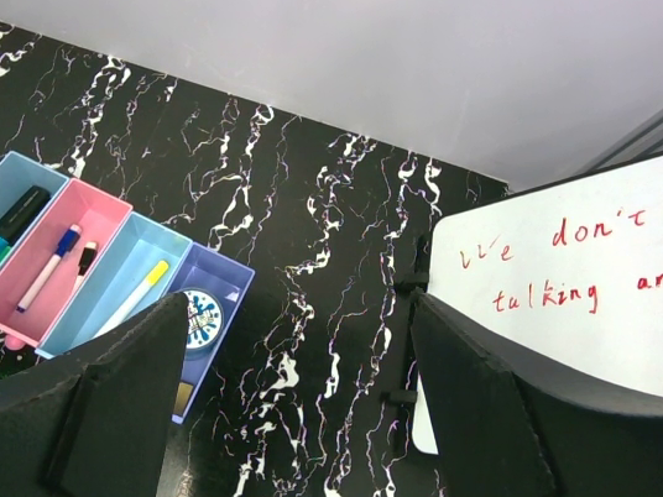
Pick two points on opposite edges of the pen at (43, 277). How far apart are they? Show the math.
True size ~ 11.2 cm
Endpoints: (20, 312), (78, 225)
Size in pixels = sqrt((78 - 20)**2 + (312 - 225)**2) = 105 px
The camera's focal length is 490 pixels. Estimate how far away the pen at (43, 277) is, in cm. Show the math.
Depth = focal length * true size / size in pixels = 490 * 11.2 / 105 = 52.3 cm
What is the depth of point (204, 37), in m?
0.602
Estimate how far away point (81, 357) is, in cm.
9.4
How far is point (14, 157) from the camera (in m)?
0.519
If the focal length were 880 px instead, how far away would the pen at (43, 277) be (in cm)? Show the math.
Depth = focal length * true size / size in pixels = 880 * 11.2 / 105 = 93.9 cm
